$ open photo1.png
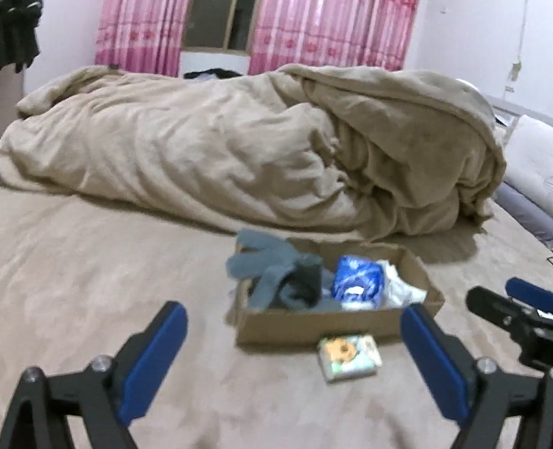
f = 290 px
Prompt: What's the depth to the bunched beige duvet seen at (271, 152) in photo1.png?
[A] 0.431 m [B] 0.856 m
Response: A

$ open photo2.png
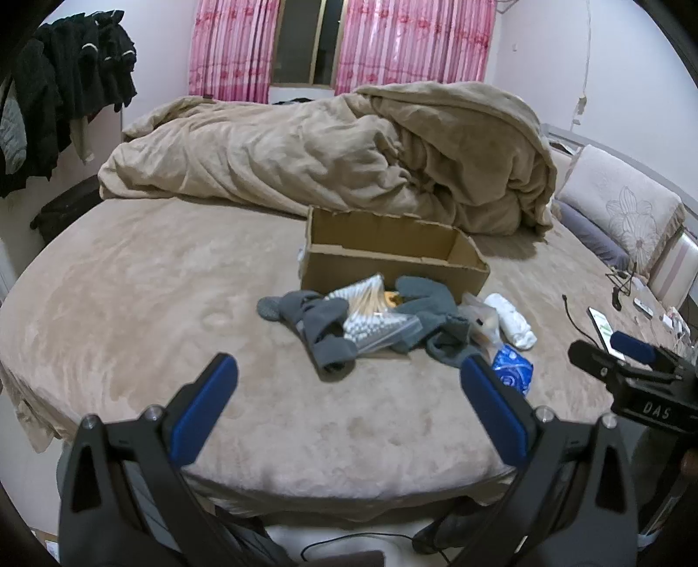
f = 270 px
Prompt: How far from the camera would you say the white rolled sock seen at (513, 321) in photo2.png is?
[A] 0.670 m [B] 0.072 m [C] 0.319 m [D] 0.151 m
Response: C

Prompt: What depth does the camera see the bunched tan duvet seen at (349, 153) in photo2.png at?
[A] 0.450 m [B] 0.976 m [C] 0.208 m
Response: A

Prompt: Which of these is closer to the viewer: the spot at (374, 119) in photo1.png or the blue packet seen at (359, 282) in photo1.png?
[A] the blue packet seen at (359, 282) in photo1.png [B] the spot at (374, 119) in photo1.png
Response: A

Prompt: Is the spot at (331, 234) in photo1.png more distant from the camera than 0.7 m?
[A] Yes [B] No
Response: B

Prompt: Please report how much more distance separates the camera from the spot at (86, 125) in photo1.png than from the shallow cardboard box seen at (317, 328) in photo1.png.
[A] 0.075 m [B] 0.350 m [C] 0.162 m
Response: C

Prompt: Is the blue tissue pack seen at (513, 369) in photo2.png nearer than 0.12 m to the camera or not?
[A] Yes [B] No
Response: B

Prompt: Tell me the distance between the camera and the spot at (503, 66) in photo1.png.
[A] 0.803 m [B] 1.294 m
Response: B

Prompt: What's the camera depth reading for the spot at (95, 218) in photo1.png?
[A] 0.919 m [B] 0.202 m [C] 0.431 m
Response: C

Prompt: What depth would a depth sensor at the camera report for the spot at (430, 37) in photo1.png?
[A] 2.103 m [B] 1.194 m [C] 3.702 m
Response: A

